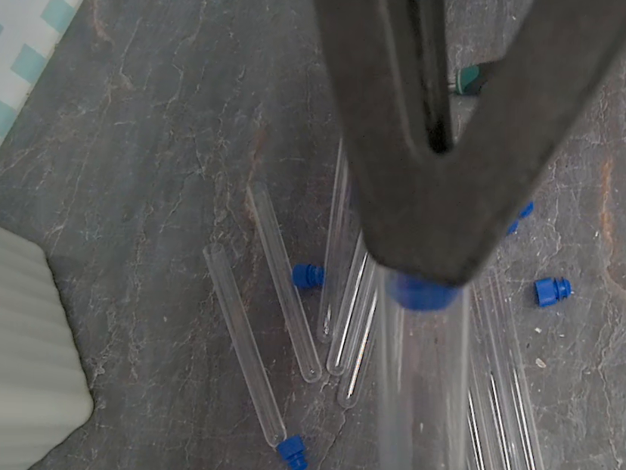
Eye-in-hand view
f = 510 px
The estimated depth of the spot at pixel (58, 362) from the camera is 40.3 centimeters.
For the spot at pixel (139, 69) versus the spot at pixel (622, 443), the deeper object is the spot at pixel (139, 69).
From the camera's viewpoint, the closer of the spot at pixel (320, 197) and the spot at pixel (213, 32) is the spot at pixel (320, 197).
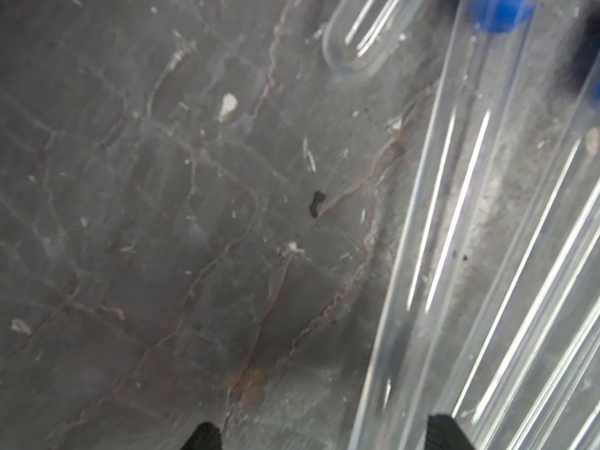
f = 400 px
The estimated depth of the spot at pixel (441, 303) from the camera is 10.4 centimeters.
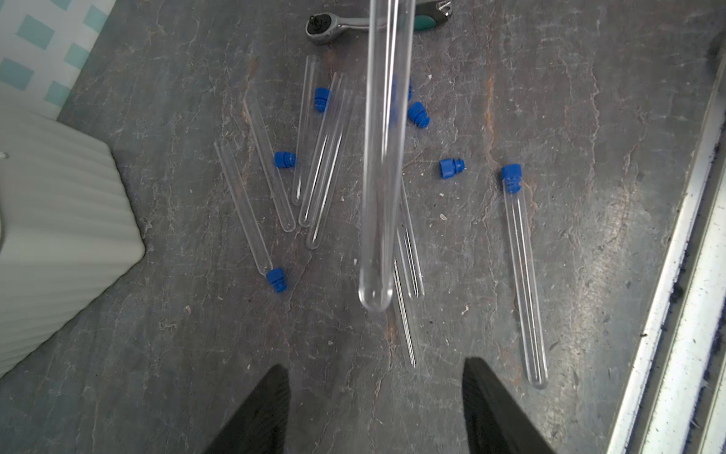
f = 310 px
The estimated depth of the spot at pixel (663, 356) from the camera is 21.0 centimeters.
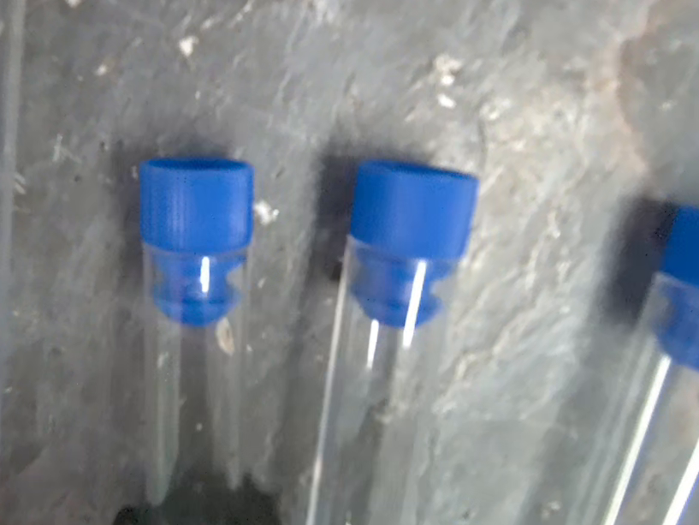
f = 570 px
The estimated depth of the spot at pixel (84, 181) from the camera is 7.7 centimeters.
